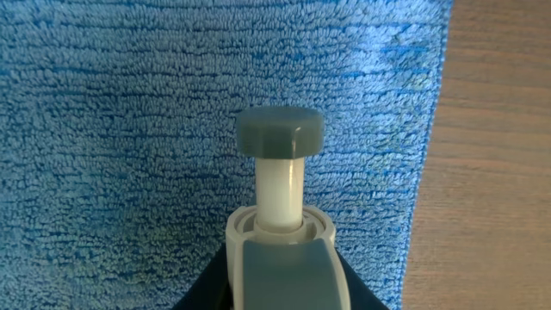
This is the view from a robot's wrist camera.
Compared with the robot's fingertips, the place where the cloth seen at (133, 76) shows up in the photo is higher.
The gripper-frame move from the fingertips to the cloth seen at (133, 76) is 2.0 in left, 2.2 in up and 1.1 in forward.
